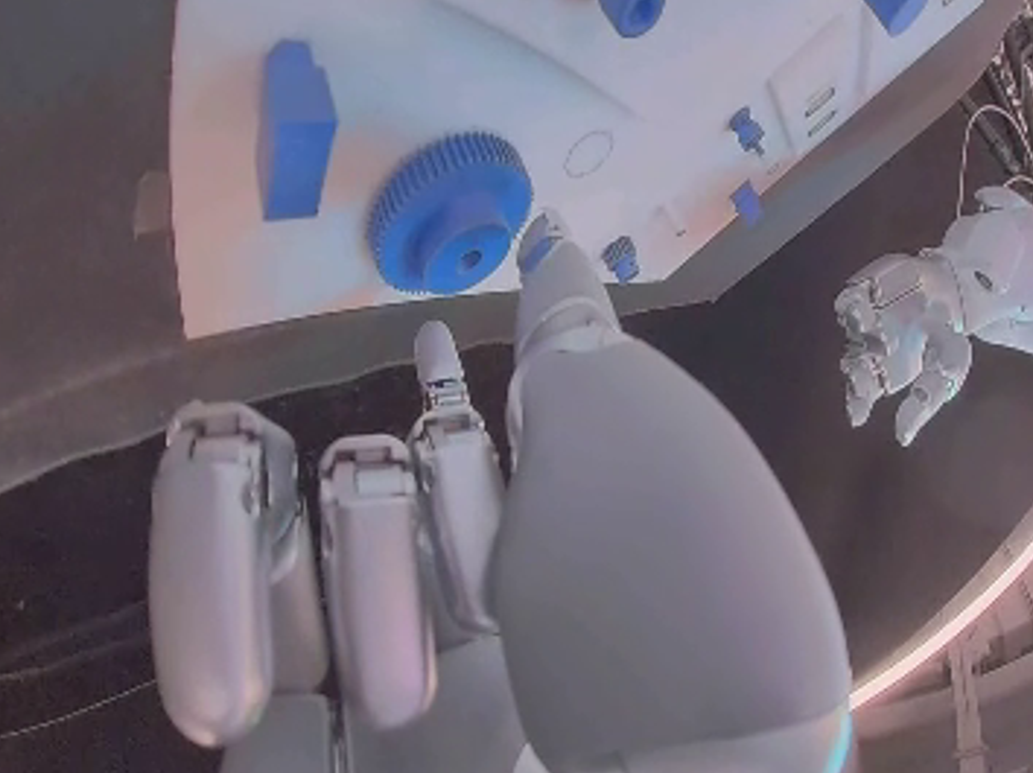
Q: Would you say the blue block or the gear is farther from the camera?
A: gear
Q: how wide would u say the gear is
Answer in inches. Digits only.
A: 2.2
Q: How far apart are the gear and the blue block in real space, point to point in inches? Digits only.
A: 2.4
